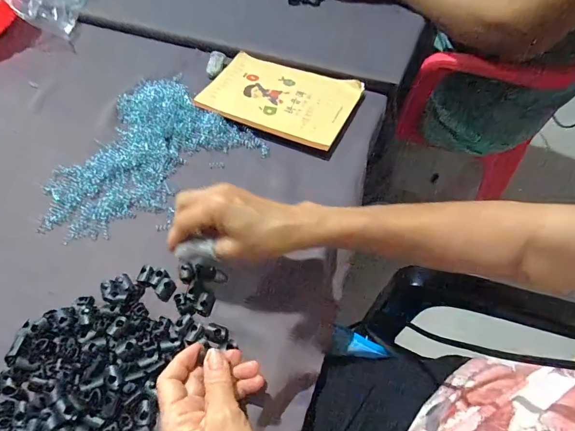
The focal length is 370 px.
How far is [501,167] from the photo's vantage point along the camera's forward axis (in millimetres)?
787

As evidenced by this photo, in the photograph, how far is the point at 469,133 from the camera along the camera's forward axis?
0.774 meters

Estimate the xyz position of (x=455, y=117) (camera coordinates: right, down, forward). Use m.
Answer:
(0.327, -0.189, 0.753)

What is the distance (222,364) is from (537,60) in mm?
649

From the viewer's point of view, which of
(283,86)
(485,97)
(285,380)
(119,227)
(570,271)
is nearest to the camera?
(570,271)

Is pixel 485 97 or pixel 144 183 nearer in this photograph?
pixel 144 183

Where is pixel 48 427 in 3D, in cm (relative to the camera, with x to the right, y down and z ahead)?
(-19.7, 17.5, 29.1)

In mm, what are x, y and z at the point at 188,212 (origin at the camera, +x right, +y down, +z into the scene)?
(-87, -2, 323)

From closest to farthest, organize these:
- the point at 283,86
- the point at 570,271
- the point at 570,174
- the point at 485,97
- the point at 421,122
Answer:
1. the point at 570,271
2. the point at 283,86
3. the point at 485,97
4. the point at 421,122
5. the point at 570,174

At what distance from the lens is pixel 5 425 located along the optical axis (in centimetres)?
30.0

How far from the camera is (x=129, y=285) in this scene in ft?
1.238

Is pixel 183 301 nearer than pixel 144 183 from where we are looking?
Yes

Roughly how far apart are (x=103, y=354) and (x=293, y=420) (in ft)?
0.627

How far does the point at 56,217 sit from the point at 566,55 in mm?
752

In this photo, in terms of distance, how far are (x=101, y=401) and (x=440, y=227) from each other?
0.329 m

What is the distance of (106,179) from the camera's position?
1.520 ft

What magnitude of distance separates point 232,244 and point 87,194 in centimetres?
24.5

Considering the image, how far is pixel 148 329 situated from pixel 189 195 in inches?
5.32

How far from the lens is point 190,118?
51.7 centimetres

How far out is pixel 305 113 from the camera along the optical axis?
0.533m

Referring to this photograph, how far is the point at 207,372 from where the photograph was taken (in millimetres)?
286

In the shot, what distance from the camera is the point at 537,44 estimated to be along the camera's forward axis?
58.3cm

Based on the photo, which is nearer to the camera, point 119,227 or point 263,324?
point 263,324
